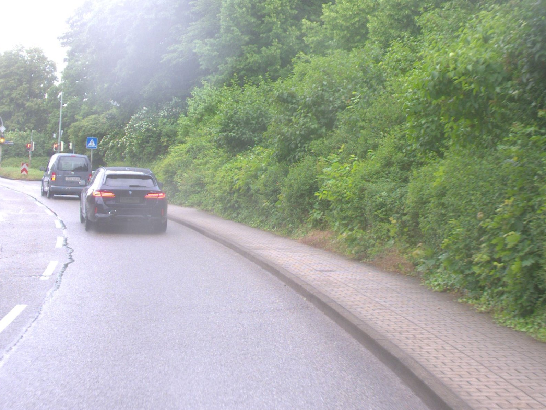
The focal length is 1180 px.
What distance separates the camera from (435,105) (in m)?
18.4

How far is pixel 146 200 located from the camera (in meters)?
26.4

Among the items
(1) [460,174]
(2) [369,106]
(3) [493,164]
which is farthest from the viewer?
(2) [369,106]

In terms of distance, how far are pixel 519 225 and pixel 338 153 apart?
1397 cm

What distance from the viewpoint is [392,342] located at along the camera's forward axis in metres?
10.2

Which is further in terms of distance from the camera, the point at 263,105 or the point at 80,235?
the point at 263,105

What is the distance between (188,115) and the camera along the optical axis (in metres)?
56.8

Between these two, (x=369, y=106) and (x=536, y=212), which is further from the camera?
(x=369, y=106)

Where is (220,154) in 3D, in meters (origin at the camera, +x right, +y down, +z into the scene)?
(-1.95, -1.85, 43.40)

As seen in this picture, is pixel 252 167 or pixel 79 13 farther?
pixel 79 13

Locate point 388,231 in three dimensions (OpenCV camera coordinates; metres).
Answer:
(1.88, 0.43, 19.19)

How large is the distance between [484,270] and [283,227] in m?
15.5

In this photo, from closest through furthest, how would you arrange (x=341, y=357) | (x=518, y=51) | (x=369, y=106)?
(x=341, y=357)
(x=518, y=51)
(x=369, y=106)

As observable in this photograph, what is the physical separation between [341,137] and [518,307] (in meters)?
14.8

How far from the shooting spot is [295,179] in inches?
1028

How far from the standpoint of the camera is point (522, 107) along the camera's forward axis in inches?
516

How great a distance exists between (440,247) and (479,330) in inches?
226

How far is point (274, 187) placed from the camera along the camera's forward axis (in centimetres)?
2856

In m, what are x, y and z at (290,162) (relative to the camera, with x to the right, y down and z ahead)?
(0.43, -1.03, 28.71)

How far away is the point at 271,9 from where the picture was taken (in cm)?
4998

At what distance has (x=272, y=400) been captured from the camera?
325 inches

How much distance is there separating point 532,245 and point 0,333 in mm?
5181

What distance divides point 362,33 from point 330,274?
26.1 metres
